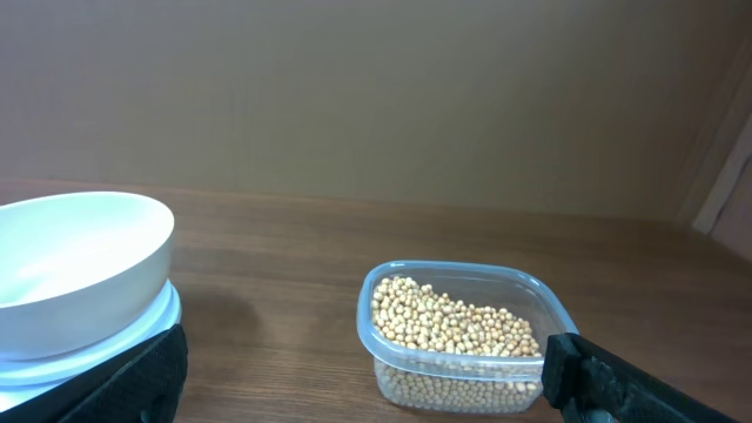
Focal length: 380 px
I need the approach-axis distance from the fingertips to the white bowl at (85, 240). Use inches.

9.3 inches

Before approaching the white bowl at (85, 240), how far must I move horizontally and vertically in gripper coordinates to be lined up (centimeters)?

left: 27.1 centimeters, down: 10.1 centimeters

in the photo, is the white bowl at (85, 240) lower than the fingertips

no

